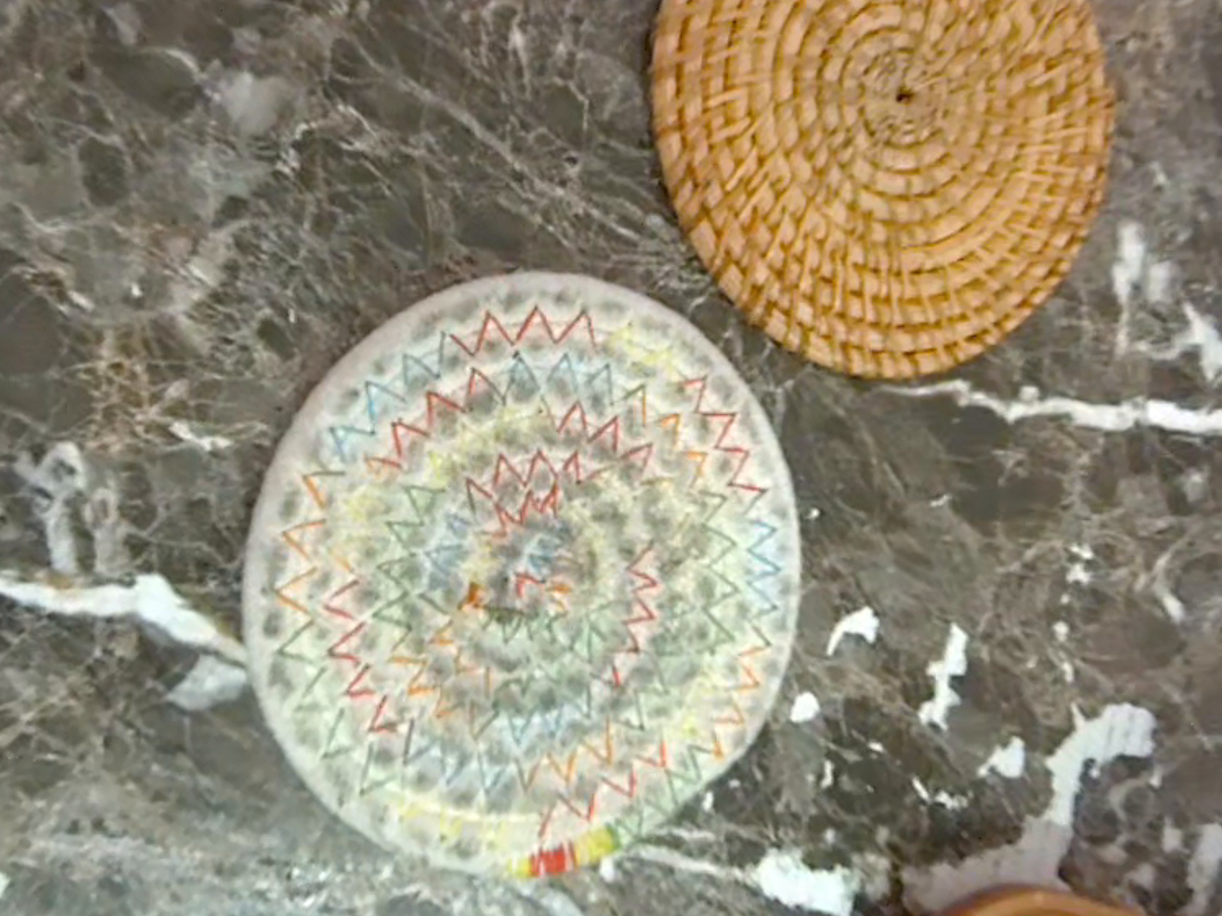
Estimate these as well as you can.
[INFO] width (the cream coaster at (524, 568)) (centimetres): 11
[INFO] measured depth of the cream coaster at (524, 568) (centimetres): 20
